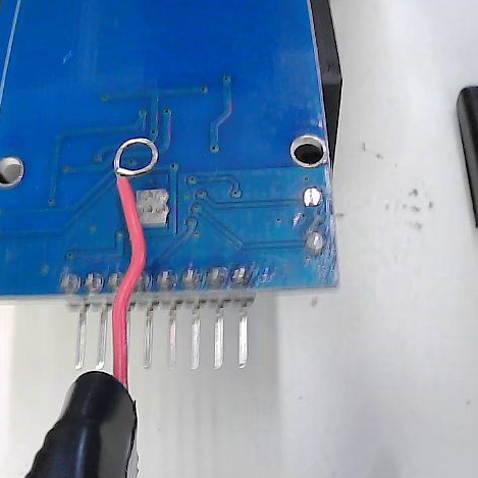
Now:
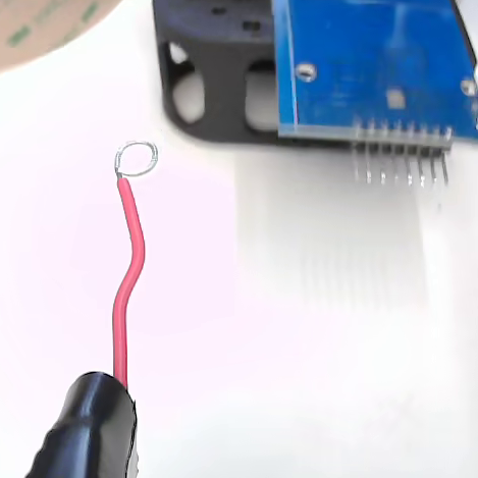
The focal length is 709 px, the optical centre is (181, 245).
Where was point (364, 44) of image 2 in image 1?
[117, 89]
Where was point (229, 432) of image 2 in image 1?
out of view
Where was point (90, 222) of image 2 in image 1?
out of view
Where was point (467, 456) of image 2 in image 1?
out of view
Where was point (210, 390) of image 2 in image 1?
out of view
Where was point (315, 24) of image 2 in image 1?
[43, 66]
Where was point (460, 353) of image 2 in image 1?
out of view
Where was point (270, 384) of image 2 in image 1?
out of view
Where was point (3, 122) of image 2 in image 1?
out of view
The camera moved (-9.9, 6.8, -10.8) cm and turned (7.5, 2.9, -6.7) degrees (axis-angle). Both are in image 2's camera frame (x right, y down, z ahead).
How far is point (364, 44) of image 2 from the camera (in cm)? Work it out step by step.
In image 1: (117, 89)
Lens distortion: too large to triangulate
Depth by eye ~ 27.9 cm
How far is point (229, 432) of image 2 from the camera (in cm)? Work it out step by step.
In image 1: out of view, so can't triangulate
Depth by eye ~ 27.4 cm
